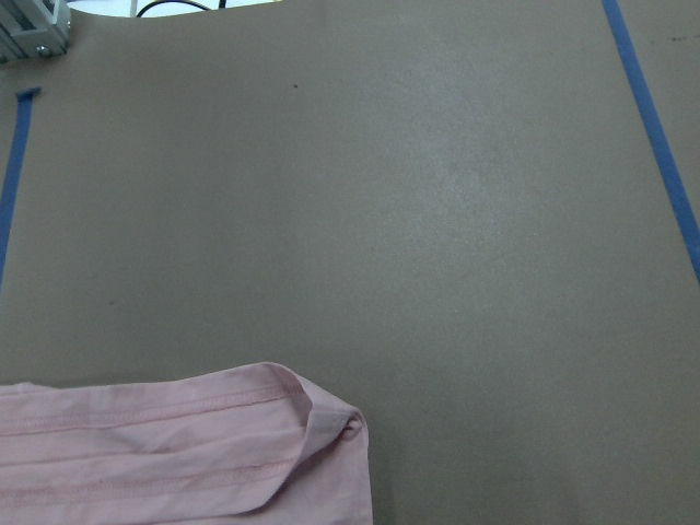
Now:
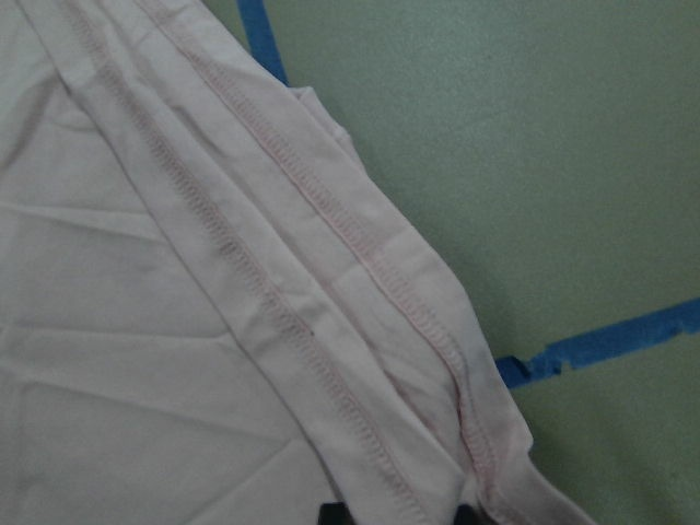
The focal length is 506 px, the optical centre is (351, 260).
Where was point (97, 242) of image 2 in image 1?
out of view
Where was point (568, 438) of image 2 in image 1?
out of view
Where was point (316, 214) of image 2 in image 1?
out of view
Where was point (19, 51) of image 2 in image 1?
out of view
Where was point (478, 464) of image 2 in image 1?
out of view
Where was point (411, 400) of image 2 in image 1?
out of view
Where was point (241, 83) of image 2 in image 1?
out of view
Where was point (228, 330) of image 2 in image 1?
out of view
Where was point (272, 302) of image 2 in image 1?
out of view
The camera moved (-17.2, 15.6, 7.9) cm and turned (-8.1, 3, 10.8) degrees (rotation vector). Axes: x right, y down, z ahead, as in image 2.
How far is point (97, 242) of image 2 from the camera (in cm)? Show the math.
In image 1: out of view, so can't triangulate
Depth by eye ≈ 18.2 cm
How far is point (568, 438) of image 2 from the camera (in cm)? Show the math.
In image 1: out of view, so can't triangulate
Depth by eye ≈ 15.6 cm
